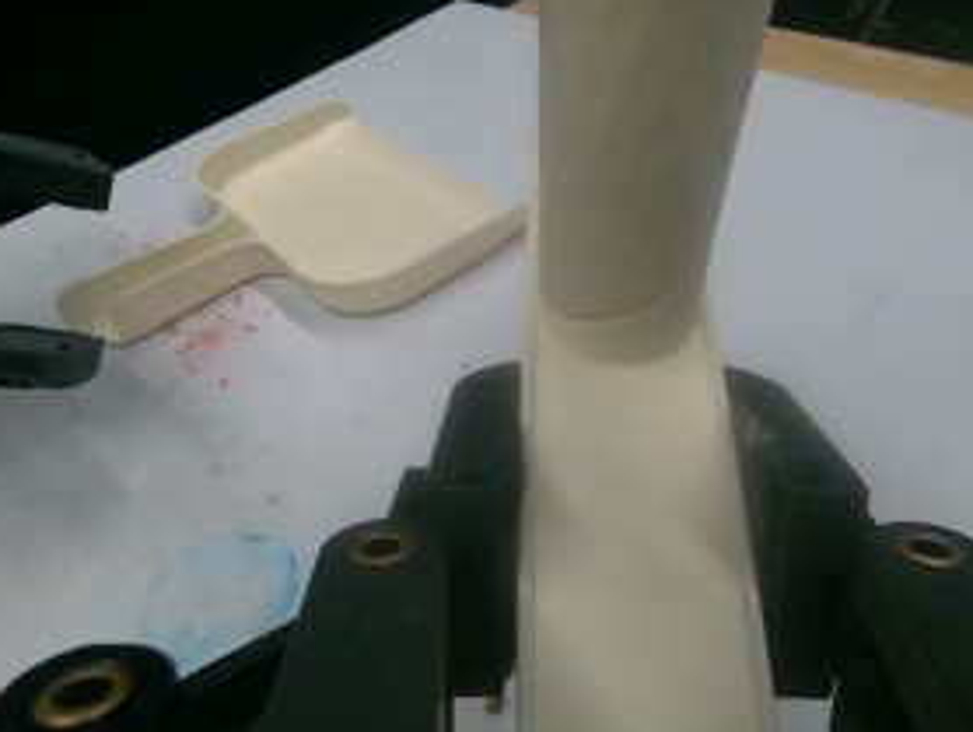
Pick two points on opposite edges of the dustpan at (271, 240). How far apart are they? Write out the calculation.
Physical size ≈ 18.4 cm
Edges: (68, 322), (442, 172)
Apparent size = √((442 - 68)² + (322 - 172)²) = 403 px
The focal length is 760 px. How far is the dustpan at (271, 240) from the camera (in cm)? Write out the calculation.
Depth = focal length × physical size / apparent size = 760 × 18.4 / 403 = 34.7 cm
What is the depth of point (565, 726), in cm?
7.5
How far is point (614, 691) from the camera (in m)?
0.076
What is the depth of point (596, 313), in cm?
10.2
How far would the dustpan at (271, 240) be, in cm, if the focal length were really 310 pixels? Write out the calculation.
Depth = focal length × physical size / apparent size = 310 × 18.4 / 403 = 14.2 cm
